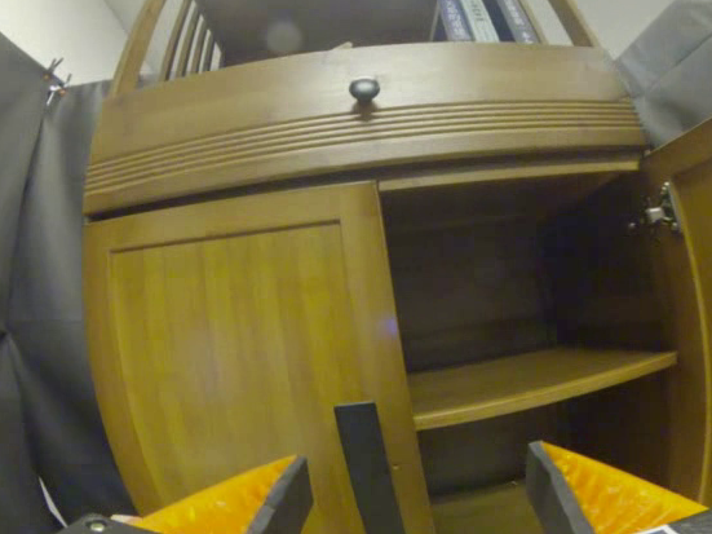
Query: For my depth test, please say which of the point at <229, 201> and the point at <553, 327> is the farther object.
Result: The point at <553, 327>.
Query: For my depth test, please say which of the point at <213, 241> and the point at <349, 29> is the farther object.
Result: The point at <349, 29>.
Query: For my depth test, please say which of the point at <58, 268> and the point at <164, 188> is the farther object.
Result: The point at <58, 268>.
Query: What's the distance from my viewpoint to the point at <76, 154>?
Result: 95.3 cm.
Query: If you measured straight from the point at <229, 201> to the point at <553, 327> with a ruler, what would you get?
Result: 58.3 cm.
